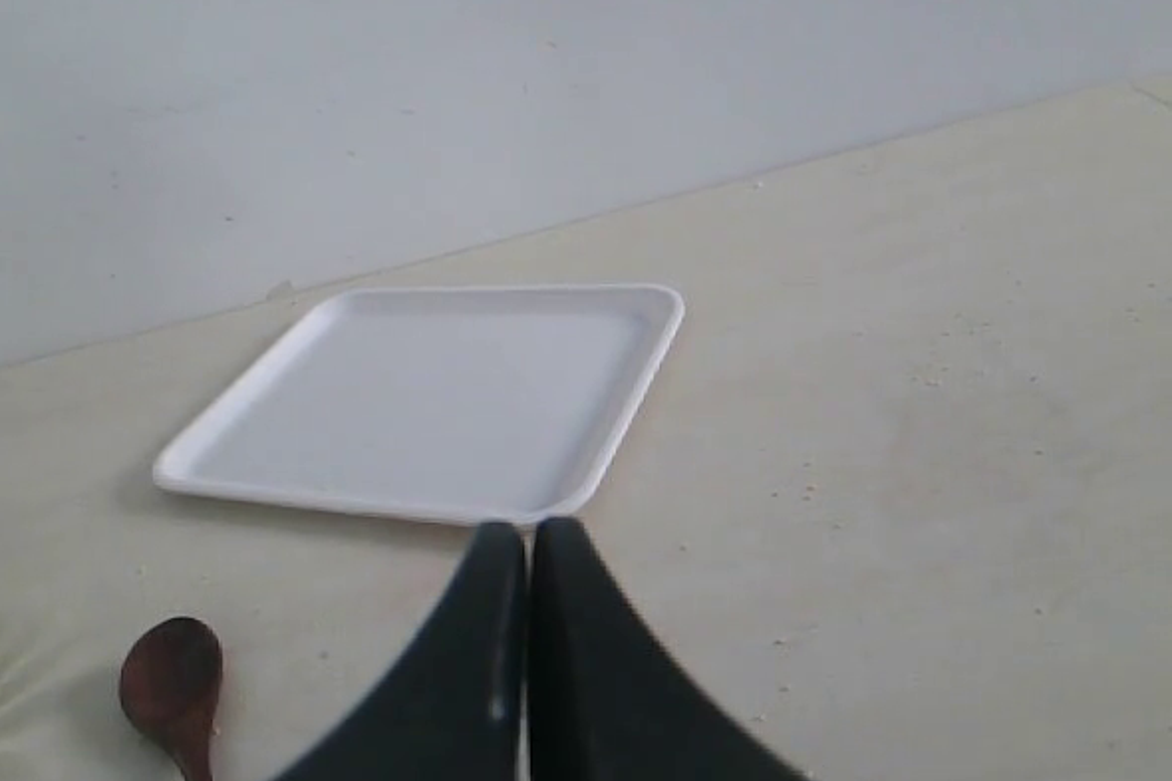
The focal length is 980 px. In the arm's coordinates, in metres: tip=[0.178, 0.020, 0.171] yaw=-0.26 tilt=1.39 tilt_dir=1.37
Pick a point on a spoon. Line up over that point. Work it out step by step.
Spoon: at (175, 678)
Going straight down, the gripper lands: below the image
Gap right in the image ≈ -0.197 m
Gap up in the image ≈ 0.174 m
Image right, in the arm's axes = (cos(yaw), sin(yaw)) = (cos(-0.26), sin(-0.26)) = (0.966, -0.257)
Image up, in the arm's axes = (-sin(yaw), cos(yaw)) = (0.257, 0.966)
Move = gap right × image right + gap up × image up = -0.197 × (0.966, -0.257) + 0.174 × (0.257, 0.966) = (-0.146, 0.219) m
New position = tip + move = (0.178, 0.020) + (-0.146, 0.219) = (0.032, 0.239) m
Distance to move = √((-0.146)² + 0.219²) = 0.263 m
Lined up before the move (within 0.02 m)? 0.263 ≥ 0.02, so no
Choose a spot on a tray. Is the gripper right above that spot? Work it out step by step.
Tray: at (439, 390)
Going straight down, the gripper lands: below the image
Gap right in the image ≈ -0.109 m
Gap up in the image ≈ 0.359 m
Image right, in the arm's axes = (cos(yaw), sin(yaw)) = (cos(-0.26), sin(-0.26)) = (0.966, -0.257)
Image up, in the arm's axes = (-sin(yaw), cos(yaw)) = (0.257, 0.966)
Move = gap right × image right + gap up × image up = -0.109 × (0.966, -0.257) + 0.359 × (0.257, 0.966) = (-0.013, 0.375) m
New position = tip + move = (0.178, 0.020) + (-0.013, 0.375) = (0.165, 0.395) m
Distance to move = √((-0.013)² + 0.375²) = 0.375 m
Lined up (within 0.02 m)? 0.375 ≥ 0.02, so no
